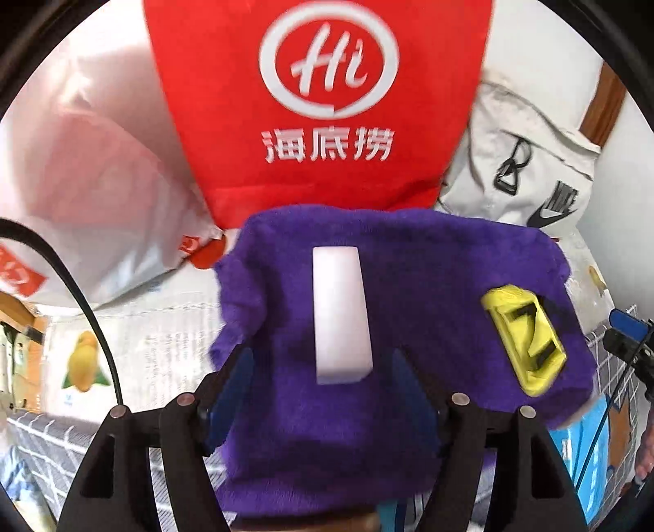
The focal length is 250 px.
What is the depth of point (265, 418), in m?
0.14
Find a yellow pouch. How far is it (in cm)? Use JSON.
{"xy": [525, 338], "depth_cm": 16.1}
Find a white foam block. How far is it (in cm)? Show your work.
Pixel: (341, 313)
Opposite edges: (313, 316), (367, 313)
Span in pixels = √((367 − 313)² + (316 − 313)²) = 54 px
Real span ≈ 3.0 cm
Distance from the camera = focal length × real span / span in pixels = 250 × 3.0 / 54 = 13.9 cm
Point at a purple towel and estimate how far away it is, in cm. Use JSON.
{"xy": [409, 295], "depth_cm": 20.1}
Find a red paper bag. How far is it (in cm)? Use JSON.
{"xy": [319, 102], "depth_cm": 13.3}
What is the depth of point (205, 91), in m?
0.11
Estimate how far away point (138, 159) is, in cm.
14.0
